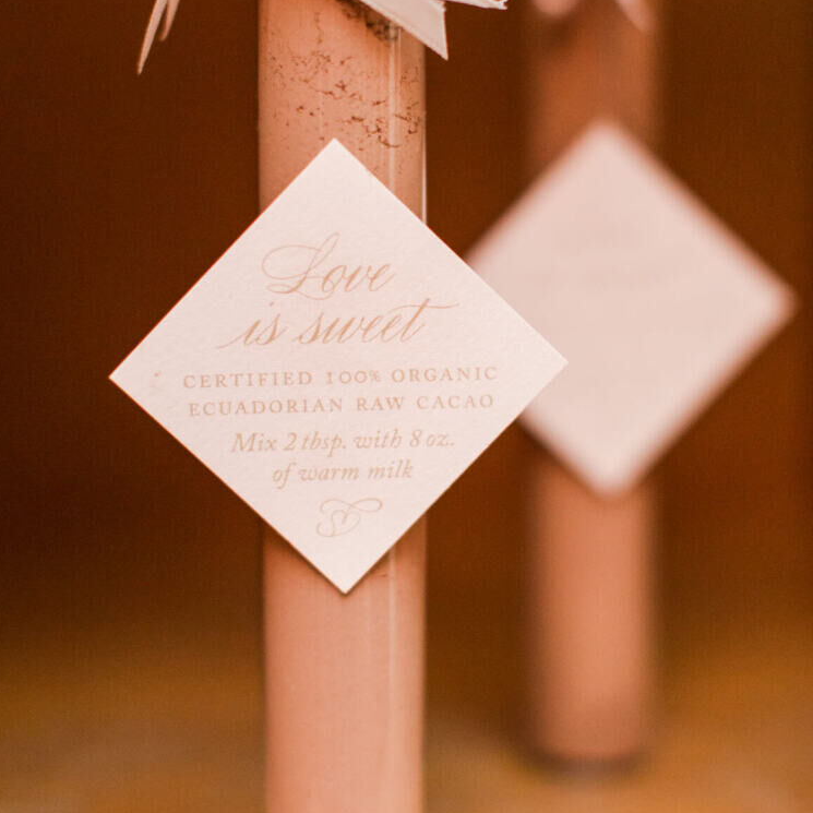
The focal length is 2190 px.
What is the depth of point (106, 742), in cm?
47.6
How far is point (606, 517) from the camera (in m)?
0.465
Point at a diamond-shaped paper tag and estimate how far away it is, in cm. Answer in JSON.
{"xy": [336, 366], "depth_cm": 35.2}
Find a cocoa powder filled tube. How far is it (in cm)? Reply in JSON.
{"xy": [307, 616], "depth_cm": 35.4}
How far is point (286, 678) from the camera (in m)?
0.356
